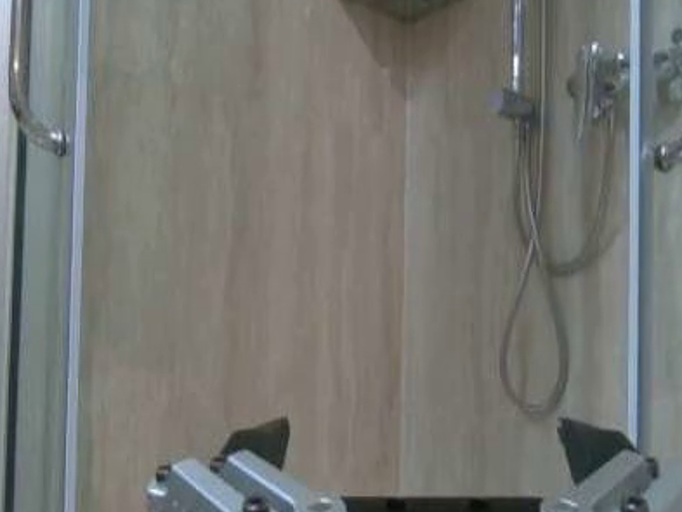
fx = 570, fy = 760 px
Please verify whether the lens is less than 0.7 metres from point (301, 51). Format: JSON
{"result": false}
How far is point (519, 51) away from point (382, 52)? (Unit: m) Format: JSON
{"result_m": 0.385}
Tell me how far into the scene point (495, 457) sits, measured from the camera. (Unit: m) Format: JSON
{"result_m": 1.157}
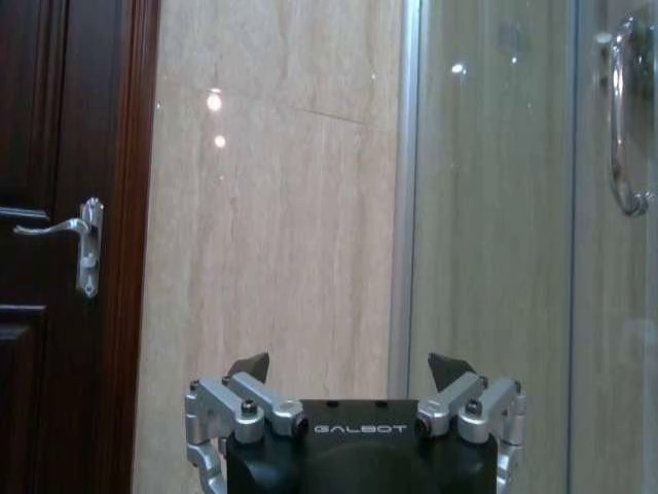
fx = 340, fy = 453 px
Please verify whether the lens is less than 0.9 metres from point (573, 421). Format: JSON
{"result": true}
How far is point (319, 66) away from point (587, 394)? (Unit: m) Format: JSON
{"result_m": 0.639}
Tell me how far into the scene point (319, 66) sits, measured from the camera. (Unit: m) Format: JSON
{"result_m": 0.736}
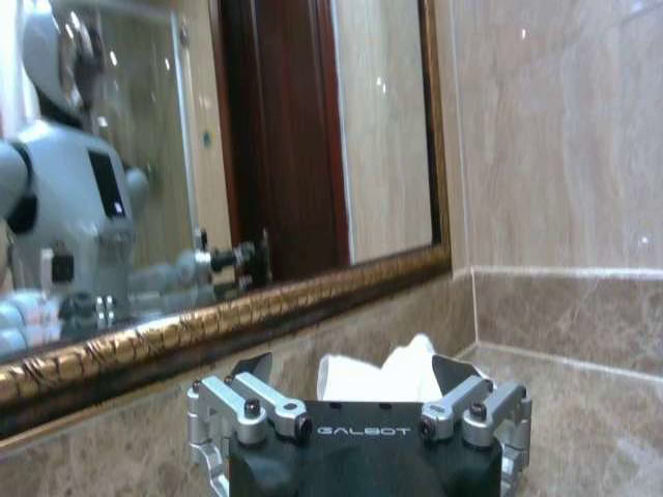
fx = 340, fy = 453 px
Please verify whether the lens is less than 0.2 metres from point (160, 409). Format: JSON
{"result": false}
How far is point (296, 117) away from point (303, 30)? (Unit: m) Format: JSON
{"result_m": 0.227}
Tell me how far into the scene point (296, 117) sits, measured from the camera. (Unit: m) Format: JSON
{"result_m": 1.298}
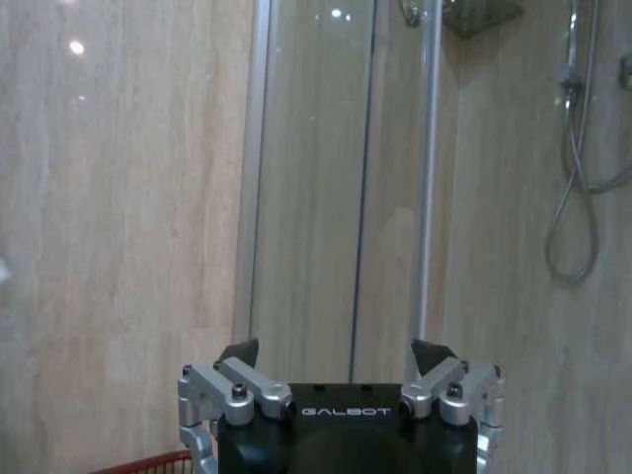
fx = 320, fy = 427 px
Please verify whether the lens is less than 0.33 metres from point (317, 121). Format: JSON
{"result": false}
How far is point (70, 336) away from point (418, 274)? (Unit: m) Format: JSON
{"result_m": 0.650}
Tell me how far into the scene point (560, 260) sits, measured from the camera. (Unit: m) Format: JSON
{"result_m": 0.995}
